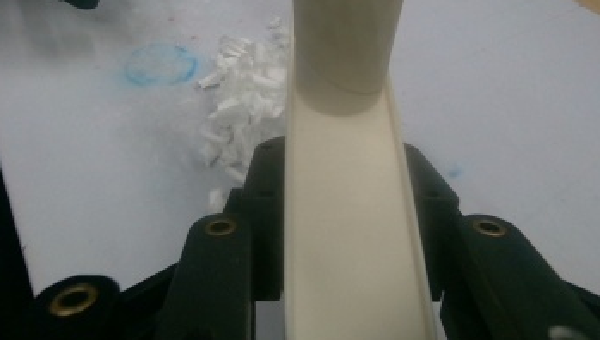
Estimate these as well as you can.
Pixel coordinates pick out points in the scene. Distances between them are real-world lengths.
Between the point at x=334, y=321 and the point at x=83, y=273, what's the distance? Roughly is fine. 16 cm.
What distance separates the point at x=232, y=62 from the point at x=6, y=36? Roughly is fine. 16 cm.
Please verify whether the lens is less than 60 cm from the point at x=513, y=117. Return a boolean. True
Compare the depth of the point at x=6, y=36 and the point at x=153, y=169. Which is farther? The point at x=6, y=36.
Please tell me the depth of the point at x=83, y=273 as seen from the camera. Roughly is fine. 18 cm.
